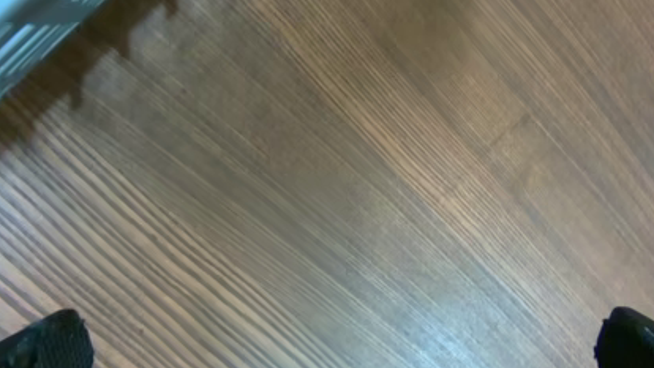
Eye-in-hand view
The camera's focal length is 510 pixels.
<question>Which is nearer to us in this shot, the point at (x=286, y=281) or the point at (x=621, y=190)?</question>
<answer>point at (x=286, y=281)</answer>
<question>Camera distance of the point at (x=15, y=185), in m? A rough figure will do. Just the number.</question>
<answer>0.30</answer>
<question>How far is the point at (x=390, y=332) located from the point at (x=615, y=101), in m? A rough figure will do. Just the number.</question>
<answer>0.25</answer>
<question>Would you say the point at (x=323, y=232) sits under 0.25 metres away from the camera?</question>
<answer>no</answer>
